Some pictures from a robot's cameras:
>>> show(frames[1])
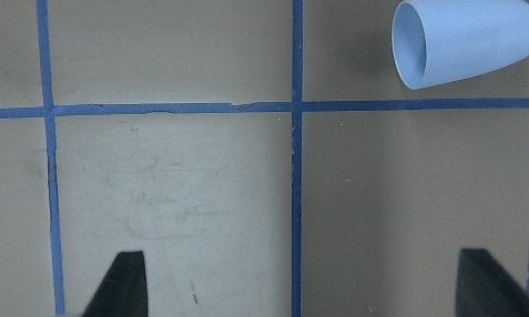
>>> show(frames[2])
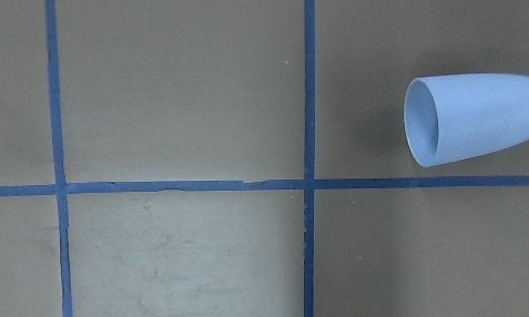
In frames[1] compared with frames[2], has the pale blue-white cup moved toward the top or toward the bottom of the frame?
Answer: toward the top
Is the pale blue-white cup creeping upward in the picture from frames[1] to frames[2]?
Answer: no
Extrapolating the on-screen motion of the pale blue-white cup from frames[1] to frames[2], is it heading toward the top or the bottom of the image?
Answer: the bottom
